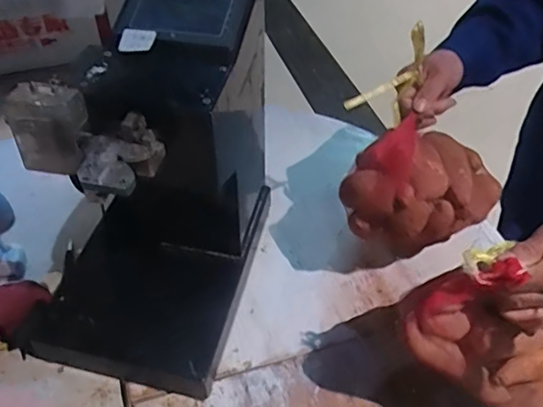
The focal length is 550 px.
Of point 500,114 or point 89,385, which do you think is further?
point 500,114

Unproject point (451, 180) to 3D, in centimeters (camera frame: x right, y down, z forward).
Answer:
(23.4, -3.1, 72.9)

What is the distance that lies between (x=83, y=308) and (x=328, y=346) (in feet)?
1.14

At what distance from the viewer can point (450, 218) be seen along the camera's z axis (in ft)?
2.37

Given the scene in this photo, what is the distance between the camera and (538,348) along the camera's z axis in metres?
0.59

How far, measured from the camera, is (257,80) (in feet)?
2.34

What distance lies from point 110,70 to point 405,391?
0.55 metres

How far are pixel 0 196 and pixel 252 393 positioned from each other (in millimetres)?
459

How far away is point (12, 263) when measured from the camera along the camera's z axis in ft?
2.76

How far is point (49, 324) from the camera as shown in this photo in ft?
2.45

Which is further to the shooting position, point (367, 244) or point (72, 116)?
point (367, 244)

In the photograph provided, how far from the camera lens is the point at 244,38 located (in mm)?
609

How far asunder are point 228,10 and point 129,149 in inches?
7.89

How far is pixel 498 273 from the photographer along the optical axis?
51.8 centimetres

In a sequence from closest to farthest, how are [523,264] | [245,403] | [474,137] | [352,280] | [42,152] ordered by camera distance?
[523,264], [42,152], [245,403], [352,280], [474,137]

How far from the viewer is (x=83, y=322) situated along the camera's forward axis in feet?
2.44

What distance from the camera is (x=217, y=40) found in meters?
0.61

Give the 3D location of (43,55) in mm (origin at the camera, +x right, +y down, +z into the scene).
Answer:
(-1068, -696, 2533)

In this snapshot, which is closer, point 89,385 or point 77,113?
point 77,113

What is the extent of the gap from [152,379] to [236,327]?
14.5cm

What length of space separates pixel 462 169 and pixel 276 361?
0.36 metres

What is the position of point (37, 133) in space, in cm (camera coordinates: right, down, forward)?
(-24.1, -7.2, 55.7)

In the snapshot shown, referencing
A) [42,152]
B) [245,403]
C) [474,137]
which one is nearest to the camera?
[42,152]
